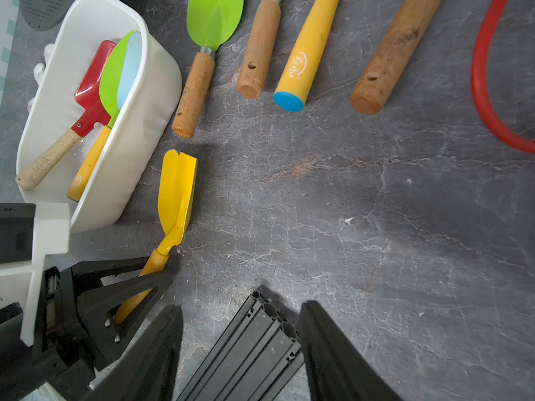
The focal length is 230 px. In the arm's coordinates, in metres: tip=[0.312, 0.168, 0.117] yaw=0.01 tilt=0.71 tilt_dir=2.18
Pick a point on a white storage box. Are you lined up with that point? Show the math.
White storage box: pixel (97, 21)
Spot straight below the gripper: (297, 270)
Offset right in the image ≈ -0.221 m
Offset up in the image ≈ 0.259 m
Image right, in the arm's axes = (cos(yaw), sin(yaw)) = (cos(0.01), sin(0.01)) = (1.000, 0.010)
Image up, in the arm's axes = (-sin(yaw), cos(yaw)) = (-0.010, 1.000)
Move = offset right × image right + offset up × image up = -0.221 × (1.000, 0.010) + 0.259 × (-0.010, 1.000) = (-0.224, 0.257) m
Target = tip + move = (0.312, 0.168) + (-0.224, 0.257) = (0.088, 0.425) m
Length of the move = √((-0.224)² + 0.257²) = 0.341 m
Lined up (within 0.02 m)? 0.341 ≥ 0.02, so no
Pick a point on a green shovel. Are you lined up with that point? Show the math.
Green shovel: pixel (213, 15)
Spot straight below the gripper: (297, 270)
Offset right in the image ≈ -0.082 m
Offset up in the image ≈ 0.243 m
Image right, in the arm's axes = (cos(yaw), sin(yaw)) = (cos(0.01), sin(0.01)) = (1.000, 0.010)
Image up, in the arm's axes = (-sin(yaw), cos(yaw)) = (-0.010, 1.000)
Move = offset right × image right + offset up × image up = -0.082 × (1.000, 0.010) + 0.243 × (-0.010, 1.000) = (-0.084, 0.242) m
Target = tip + move = (0.312, 0.168) + (-0.084, 0.242) = (0.228, 0.410) m
Length of the move = √((-0.084)² + 0.242²) = 0.256 m
Lined up (within 0.02 m)? 0.256 ≥ 0.02, so no
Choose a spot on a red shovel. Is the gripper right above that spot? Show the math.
Red shovel: pixel (30, 177)
Spot straight below the gripper: (297, 270)
Offset right in the image ≈ -0.324 m
Offset up in the image ≈ 0.088 m
Image right, in the arm's axes = (cos(yaw), sin(yaw)) = (cos(0.01), sin(0.01)) = (1.000, 0.010)
Image up, in the arm's axes = (-sin(yaw), cos(yaw)) = (-0.010, 1.000)
Move = offset right × image right + offset up × image up = -0.324 × (1.000, 0.010) + 0.088 × (-0.010, 1.000) = (-0.325, 0.085) m
Target = tip + move = (0.312, 0.168) + (-0.325, 0.085) = (-0.013, 0.253) m
Length of the move = √((-0.325)² + 0.085²) = 0.336 m
Lined up (within 0.02 m)? 0.336 ≥ 0.02, so no
